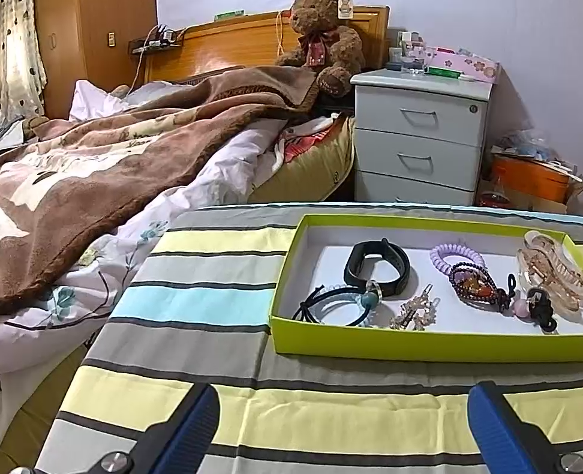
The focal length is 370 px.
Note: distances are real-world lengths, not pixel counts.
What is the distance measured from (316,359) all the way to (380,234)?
155mm

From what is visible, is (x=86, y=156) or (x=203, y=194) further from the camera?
(x=86, y=156)

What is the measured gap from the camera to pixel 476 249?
34.0cm

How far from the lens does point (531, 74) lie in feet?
3.558

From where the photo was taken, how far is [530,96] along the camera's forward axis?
112.4 cm

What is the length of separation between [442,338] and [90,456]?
249 mm

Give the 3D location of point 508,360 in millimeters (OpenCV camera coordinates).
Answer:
(153, 85, 218)

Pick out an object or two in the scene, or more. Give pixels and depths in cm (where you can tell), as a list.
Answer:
- dark beaded bracelet (473,285)
- striped-cloth bench (347,432): 19.5 cm
- green box (443,345): 21.9 cm
- purple coil hair tie (456,258)
- black wristband (377,267): 33.0 cm

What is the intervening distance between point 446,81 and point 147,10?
1.862 meters

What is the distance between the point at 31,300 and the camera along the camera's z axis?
1.415ft

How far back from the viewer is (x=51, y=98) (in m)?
2.003

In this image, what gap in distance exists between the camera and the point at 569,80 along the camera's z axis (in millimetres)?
1008

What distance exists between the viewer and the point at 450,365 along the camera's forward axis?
229 millimetres

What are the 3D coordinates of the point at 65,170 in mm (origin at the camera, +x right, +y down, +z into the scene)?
(-697, -224, 968)

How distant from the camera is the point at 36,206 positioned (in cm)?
69.7

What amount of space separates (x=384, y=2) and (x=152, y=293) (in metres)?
1.475

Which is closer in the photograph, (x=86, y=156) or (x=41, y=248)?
(x=41, y=248)

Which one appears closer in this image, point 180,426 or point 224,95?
point 180,426
